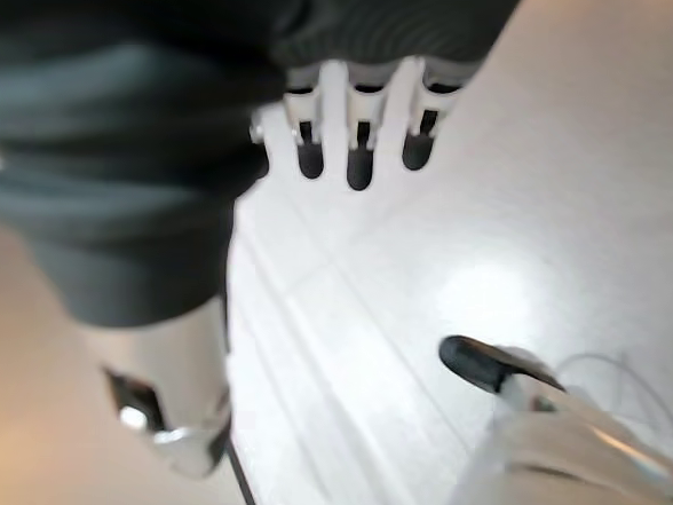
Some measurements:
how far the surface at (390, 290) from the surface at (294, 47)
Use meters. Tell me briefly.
The surface at (294, 47) lies at a distance from the surface at (390, 290) of about 0.752 m.

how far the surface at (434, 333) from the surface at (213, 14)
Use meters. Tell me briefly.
The surface at (213, 14) lies at a distance from the surface at (434, 333) of about 0.710 m.

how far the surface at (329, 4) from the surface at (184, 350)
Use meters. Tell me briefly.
The surface at (184, 350) lies at a distance from the surface at (329, 4) of about 0.120 m.

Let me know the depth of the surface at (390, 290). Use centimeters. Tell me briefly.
The surface at (390, 290) lies at roughly 80.6 cm from the camera.

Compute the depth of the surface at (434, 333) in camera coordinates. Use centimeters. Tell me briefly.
The estimated depth of the surface at (434, 333) from the camera is 71.7 cm.

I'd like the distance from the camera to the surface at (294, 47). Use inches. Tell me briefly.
The range from the camera to the surface at (294, 47) is 3.0 in.

